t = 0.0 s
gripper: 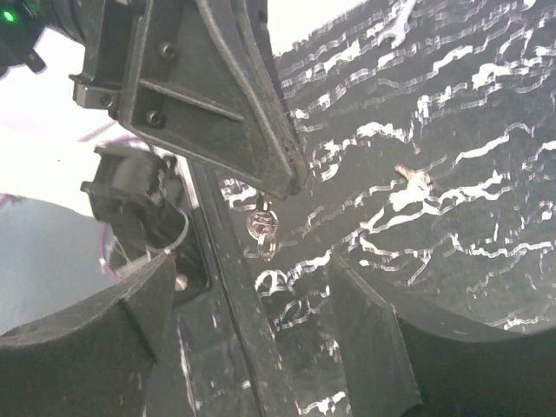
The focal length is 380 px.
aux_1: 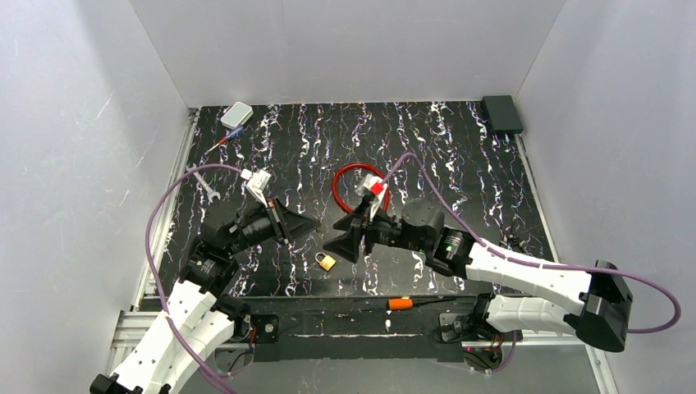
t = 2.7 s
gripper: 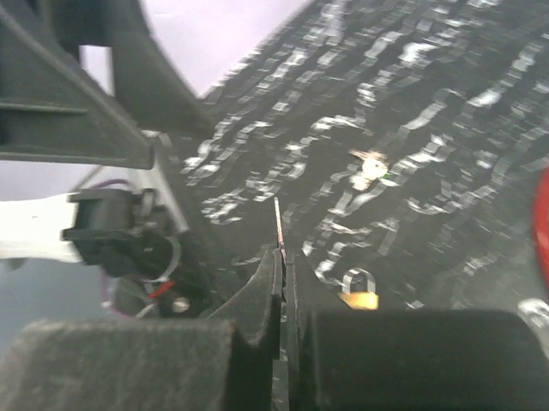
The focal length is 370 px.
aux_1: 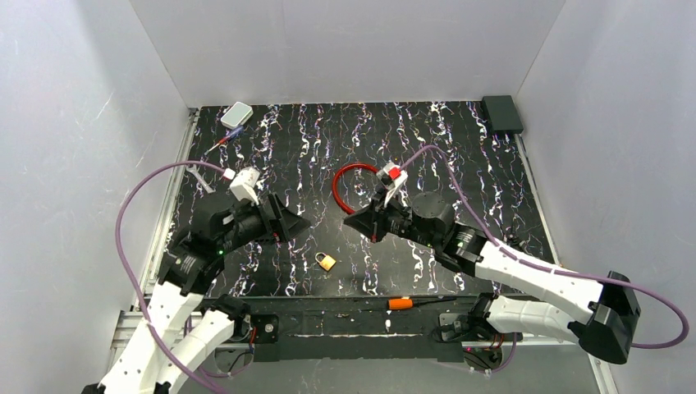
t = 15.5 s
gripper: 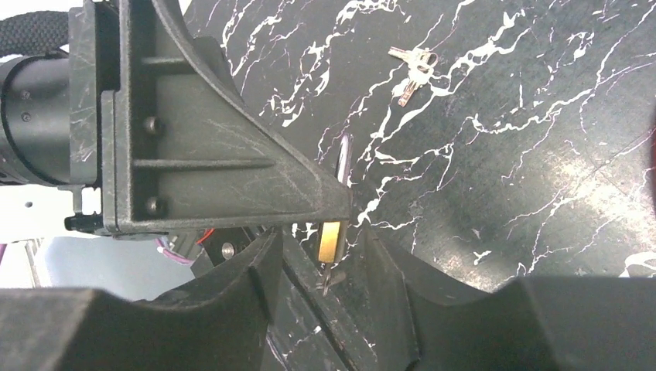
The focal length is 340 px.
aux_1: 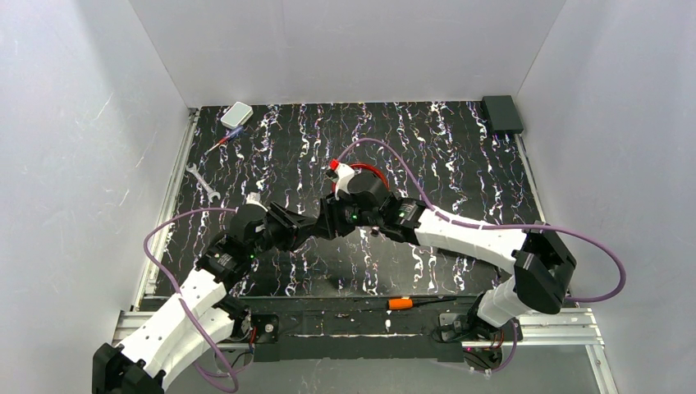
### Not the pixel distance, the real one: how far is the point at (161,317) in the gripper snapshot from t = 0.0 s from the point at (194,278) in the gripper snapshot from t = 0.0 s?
0.331 m

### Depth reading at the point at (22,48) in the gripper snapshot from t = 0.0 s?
0.214 m

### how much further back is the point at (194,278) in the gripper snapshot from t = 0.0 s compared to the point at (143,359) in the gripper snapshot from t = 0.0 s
0.340 m

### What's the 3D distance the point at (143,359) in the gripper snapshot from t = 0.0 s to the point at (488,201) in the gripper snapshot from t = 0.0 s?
0.372 m

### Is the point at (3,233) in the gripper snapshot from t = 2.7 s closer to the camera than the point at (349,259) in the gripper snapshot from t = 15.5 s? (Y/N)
N

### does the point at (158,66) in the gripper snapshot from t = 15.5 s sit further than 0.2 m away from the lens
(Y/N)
N

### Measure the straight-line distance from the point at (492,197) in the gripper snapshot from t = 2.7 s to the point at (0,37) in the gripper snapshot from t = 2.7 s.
0.383 m

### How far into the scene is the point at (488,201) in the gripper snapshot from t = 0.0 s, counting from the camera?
0.381 m

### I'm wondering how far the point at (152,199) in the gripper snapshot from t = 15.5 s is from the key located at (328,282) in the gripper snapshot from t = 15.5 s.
0.240 m

